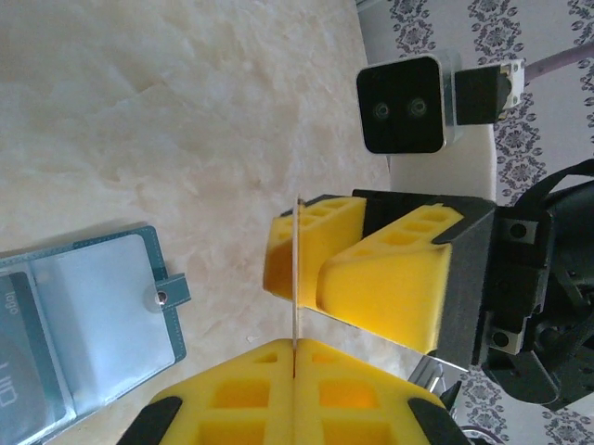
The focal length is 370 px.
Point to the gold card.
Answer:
[297,269]

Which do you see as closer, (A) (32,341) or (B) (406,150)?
(B) (406,150)

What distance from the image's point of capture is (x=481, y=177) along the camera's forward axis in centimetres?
16.4

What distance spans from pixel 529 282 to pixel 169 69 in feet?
0.982

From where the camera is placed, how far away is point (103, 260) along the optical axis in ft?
0.756

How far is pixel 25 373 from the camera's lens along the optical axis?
0.190 meters

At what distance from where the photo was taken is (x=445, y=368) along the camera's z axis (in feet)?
2.499

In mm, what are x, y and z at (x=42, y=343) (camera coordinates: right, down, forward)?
(-137, 65, 198)

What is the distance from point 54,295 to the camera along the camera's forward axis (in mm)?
206

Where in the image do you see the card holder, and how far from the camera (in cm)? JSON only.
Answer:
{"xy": [93, 306], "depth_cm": 22.1}

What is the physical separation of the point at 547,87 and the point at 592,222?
53.8 centimetres

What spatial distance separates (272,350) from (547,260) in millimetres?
123

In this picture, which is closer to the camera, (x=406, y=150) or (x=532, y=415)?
(x=406, y=150)

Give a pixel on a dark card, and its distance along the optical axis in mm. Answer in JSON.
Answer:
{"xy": [27, 375], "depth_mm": 191}

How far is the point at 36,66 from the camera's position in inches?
8.84

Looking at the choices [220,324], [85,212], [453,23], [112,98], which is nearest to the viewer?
[85,212]

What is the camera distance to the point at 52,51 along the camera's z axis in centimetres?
23.3

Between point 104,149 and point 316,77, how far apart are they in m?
0.343

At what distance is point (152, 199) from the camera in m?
0.277

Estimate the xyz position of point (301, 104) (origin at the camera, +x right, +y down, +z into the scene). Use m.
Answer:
(0.013, -0.156, 0.468)
